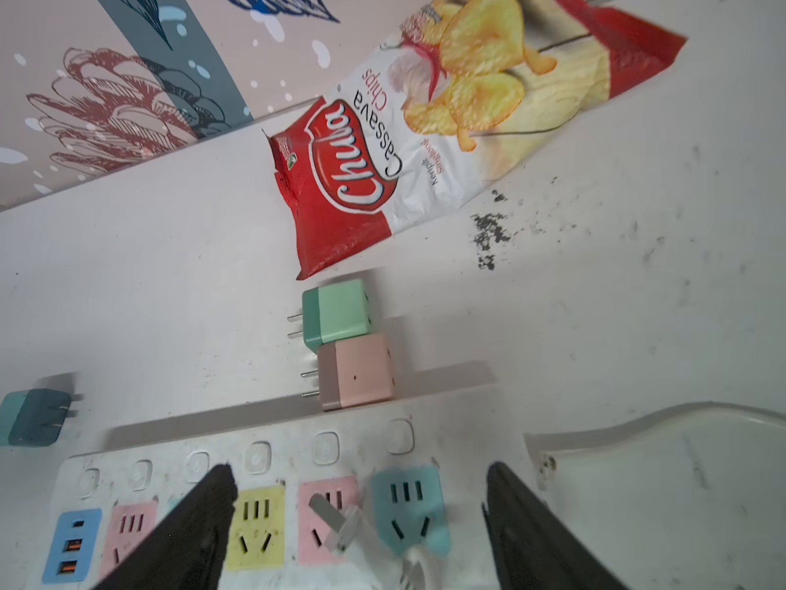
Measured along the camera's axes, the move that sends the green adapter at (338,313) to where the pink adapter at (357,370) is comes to 1.3 cm to the right, 3.1 cm down and 2.0 cm back.
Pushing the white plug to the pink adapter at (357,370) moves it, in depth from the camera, farther
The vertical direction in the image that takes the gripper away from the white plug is up.
